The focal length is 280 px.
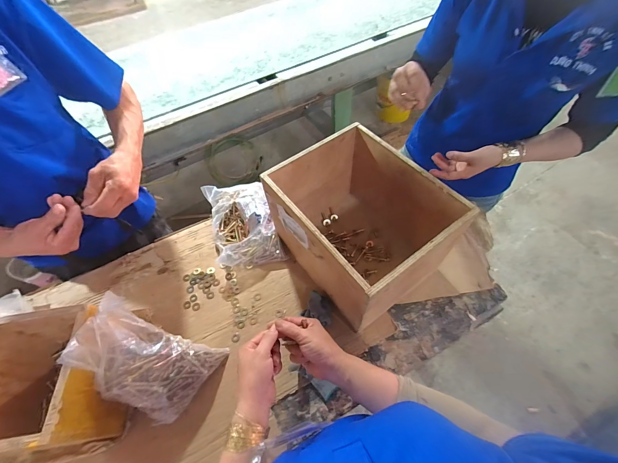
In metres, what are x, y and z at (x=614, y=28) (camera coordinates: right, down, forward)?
(0.530, -0.352, 0.483)

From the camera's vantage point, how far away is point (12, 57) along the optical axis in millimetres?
455

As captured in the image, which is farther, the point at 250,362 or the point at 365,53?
the point at 365,53

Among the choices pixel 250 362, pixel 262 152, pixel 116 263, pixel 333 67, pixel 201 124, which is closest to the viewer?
pixel 250 362

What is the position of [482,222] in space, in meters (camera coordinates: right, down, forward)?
(0.465, -0.024, 0.748)

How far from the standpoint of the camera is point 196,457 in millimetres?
522

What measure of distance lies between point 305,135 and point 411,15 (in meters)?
1.04

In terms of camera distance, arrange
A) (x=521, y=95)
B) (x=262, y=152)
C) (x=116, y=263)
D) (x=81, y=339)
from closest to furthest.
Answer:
(x=81, y=339), (x=521, y=95), (x=116, y=263), (x=262, y=152)

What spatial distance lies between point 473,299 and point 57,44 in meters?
0.99

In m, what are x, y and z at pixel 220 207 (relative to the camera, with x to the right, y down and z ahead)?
(-0.250, -0.069, 0.790)

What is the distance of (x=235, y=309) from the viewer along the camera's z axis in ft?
2.19

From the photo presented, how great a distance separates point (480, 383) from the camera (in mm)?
1289

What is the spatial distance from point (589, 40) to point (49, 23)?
0.96m

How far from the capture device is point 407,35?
1.65m

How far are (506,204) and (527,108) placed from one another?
1.52 meters

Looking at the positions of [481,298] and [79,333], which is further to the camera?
[481,298]

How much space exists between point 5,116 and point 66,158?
0.11 metres

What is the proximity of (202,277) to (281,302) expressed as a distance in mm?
221

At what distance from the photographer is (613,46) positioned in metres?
0.49

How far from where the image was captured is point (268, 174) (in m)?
0.57

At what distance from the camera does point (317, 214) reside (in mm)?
778

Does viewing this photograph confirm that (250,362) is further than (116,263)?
No

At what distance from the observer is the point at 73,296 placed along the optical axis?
0.72 m
